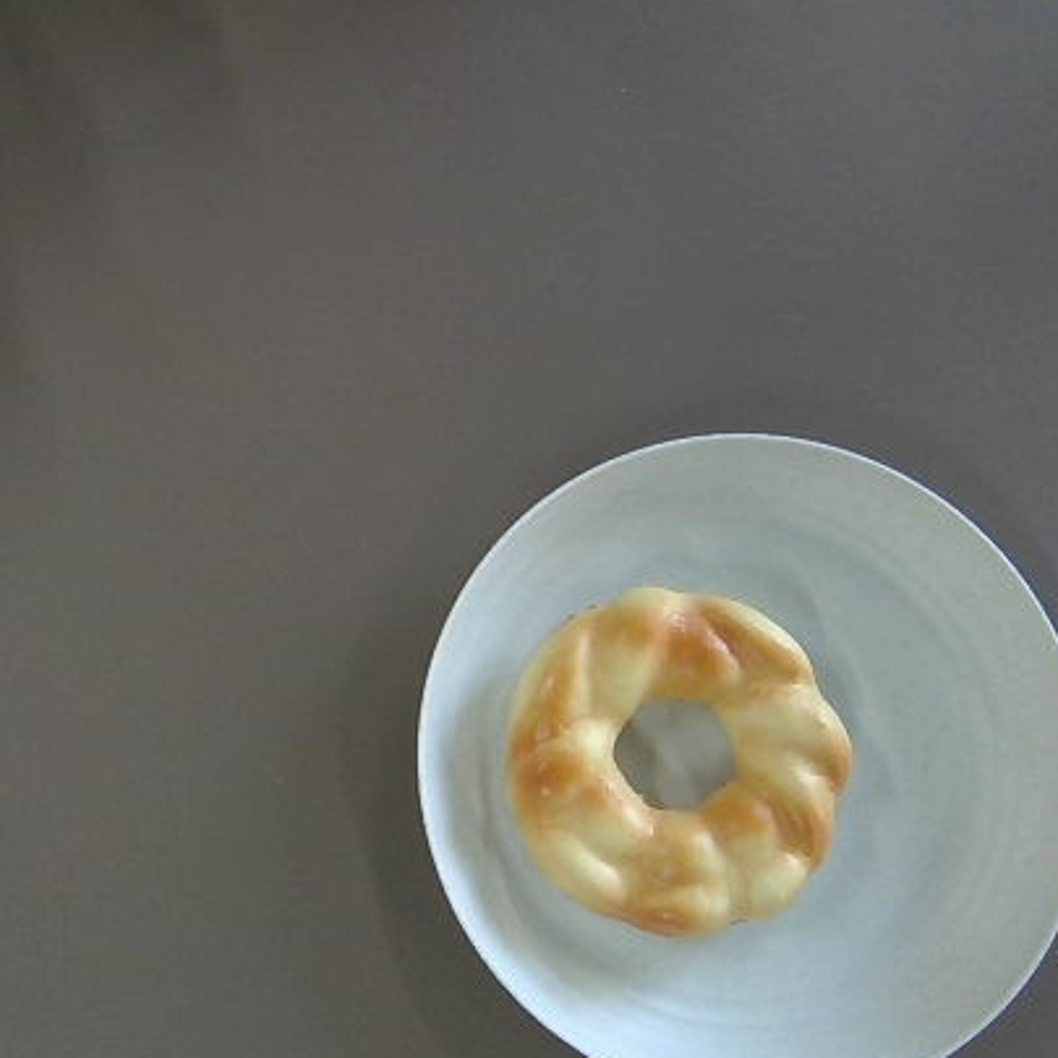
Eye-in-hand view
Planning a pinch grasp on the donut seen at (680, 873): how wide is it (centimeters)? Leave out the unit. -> 9.7
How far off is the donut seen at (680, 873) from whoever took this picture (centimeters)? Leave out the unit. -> 35.4
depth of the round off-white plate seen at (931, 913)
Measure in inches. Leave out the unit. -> 14.3
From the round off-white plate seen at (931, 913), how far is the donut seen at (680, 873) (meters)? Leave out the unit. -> 0.080
